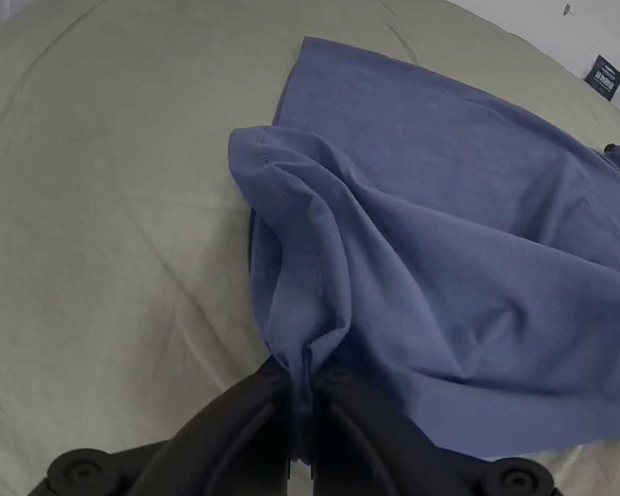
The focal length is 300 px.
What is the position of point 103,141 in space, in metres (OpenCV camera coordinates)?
(-0.138, -0.069, 0.161)

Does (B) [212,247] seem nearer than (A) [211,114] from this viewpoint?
Yes

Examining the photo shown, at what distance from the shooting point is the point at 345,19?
0.313m

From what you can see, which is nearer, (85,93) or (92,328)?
(92,328)

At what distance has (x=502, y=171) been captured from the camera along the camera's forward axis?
20.7 cm

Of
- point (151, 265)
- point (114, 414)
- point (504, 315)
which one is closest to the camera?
point (114, 414)

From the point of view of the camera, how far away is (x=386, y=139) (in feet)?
0.647

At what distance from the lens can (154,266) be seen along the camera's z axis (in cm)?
13.1

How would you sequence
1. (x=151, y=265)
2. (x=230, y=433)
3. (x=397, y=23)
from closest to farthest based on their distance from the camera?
1. (x=230, y=433)
2. (x=151, y=265)
3. (x=397, y=23)

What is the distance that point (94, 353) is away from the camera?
0.106m

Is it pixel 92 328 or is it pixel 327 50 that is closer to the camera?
pixel 92 328

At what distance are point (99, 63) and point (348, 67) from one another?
23.8cm

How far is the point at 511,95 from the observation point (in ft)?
0.976

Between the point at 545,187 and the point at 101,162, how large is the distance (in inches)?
13.48

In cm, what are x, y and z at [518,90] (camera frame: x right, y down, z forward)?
(29.4, -21.5, 31.6)

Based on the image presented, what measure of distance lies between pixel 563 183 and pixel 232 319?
296 mm

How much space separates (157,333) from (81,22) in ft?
1.441

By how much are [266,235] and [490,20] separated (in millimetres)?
1032

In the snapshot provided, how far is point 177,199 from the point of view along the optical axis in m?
0.150

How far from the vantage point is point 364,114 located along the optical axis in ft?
0.681

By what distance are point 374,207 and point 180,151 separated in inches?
4.72

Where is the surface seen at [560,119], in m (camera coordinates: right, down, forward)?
(0.365, -0.179, 0.309)

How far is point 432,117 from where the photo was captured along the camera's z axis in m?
0.221
